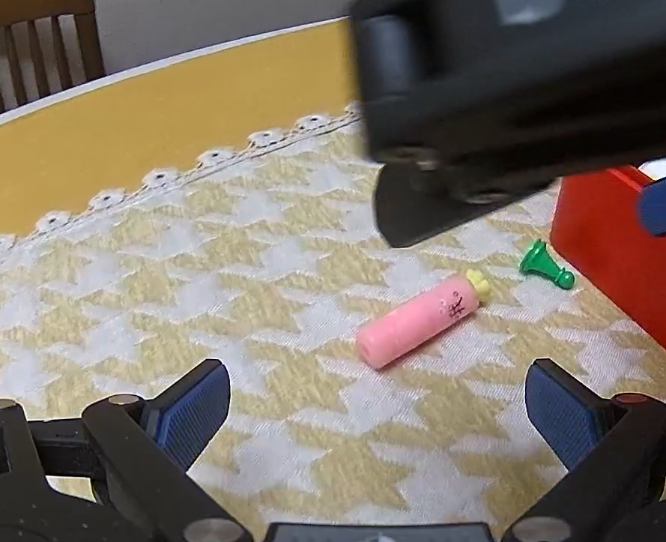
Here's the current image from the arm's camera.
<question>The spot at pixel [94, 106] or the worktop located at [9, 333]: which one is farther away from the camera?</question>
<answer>The spot at pixel [94, 106]</answer>
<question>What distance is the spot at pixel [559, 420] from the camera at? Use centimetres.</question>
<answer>11.5 centimetres</answer>
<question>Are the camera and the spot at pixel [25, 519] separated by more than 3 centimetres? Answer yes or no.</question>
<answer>Yes</answer>
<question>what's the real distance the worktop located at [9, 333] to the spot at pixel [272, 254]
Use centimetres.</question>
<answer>13.5 centimetres</answer>
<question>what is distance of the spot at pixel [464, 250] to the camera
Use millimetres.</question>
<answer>263 millimetres</answer>
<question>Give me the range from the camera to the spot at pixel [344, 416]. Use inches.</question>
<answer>7.9 inches</answer>
